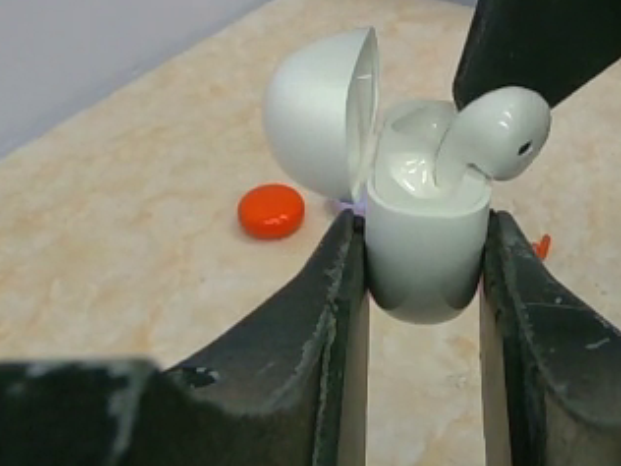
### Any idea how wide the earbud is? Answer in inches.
approximately 0.7 inches

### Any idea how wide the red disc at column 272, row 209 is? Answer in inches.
approximately 1.8 inches

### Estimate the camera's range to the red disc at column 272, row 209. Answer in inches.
approximately 22.0 inches

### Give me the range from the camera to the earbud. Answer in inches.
approximately 4.9 inches

